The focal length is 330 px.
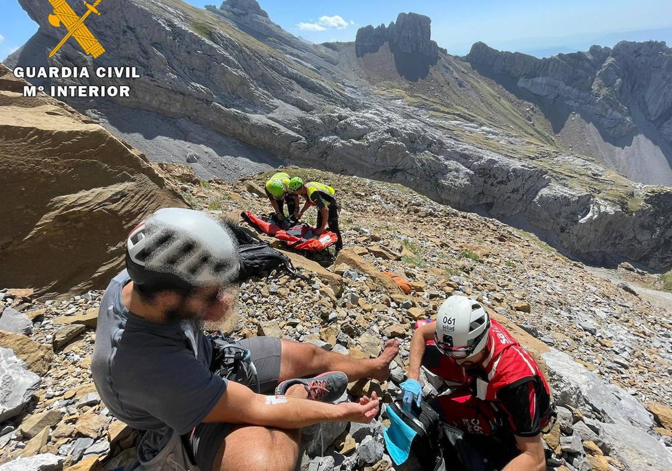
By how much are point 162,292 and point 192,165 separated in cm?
5154

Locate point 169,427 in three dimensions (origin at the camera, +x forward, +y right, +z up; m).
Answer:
(2.56, -1.26, -1.46)

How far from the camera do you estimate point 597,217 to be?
58075mm

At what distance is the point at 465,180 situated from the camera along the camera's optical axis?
58601mm

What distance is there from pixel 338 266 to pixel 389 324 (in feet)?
9.08

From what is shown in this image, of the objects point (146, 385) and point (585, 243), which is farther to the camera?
point (585, 243)

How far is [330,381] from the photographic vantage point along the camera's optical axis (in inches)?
136

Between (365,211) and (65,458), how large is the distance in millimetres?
18636

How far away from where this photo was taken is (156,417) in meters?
2.37

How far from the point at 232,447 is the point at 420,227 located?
17.8 m

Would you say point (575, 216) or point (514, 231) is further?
point (575, 216)

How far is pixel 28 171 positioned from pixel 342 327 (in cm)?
576

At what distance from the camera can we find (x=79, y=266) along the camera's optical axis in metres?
5.78

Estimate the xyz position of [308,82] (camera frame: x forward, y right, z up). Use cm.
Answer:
(7010, -571, 3235)

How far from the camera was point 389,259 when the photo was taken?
10.2m

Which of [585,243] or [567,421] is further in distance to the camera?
[585,243]

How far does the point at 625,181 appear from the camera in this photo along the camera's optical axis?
223 ft

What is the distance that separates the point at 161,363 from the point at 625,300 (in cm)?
2242

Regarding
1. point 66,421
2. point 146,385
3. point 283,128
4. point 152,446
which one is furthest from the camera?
point 283,128

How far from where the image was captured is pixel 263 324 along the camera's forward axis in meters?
5.22

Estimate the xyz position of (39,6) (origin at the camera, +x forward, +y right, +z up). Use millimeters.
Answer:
(55969, -49128, 38032)

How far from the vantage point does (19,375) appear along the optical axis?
11.7 ft

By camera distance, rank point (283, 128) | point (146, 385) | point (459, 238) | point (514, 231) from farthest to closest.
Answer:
point (283, 128) > point (514, 231) > point (459, 238) > point (146, 385)
